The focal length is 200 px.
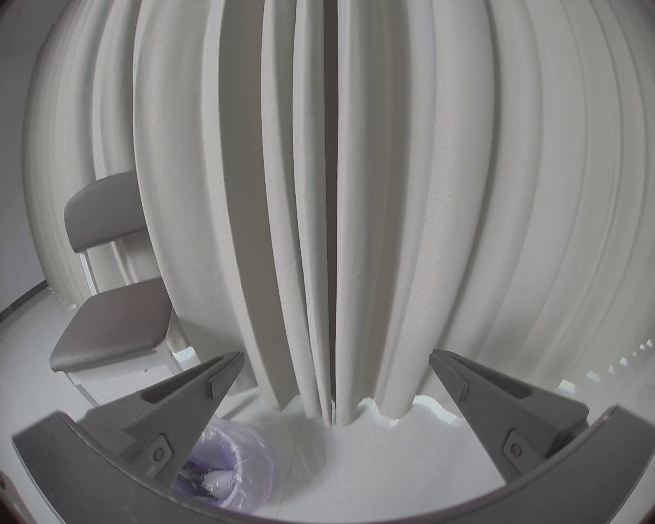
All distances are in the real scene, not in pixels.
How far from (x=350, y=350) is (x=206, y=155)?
0.492 m

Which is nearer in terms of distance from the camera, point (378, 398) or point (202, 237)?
point (202, 237)

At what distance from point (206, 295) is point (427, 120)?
60.8 cm

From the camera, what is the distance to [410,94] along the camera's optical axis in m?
0.256

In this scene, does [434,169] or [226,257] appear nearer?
[434,169]

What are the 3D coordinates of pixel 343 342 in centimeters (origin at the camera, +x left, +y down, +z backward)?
(-3.0, 15.4, -36.9)

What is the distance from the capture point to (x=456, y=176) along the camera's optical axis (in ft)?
0.832

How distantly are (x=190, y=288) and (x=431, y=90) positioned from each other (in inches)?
25.51

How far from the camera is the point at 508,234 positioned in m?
0.300

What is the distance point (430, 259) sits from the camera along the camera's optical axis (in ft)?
1.055

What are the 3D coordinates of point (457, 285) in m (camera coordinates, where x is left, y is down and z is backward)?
(-0.240, 0.044, -0.331)

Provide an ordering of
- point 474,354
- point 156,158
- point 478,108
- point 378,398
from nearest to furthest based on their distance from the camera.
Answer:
1. point 478,108
2. point 156,158
3. point 474,354
4. point 378,398

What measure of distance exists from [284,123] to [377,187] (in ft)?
0.543

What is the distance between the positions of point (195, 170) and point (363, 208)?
36.6 centimetres

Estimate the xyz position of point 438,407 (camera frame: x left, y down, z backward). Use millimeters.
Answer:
(-395, 531, -574)

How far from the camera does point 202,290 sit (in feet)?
1.538

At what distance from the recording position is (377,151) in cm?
26.7

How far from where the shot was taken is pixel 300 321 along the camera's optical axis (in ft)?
1.274

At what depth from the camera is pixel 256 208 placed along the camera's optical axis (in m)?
0.351

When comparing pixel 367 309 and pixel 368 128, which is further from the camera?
pixel 367 309

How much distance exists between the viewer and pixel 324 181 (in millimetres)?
268

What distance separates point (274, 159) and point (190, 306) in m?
0.439

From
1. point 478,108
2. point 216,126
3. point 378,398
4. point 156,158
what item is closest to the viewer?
point 478,108
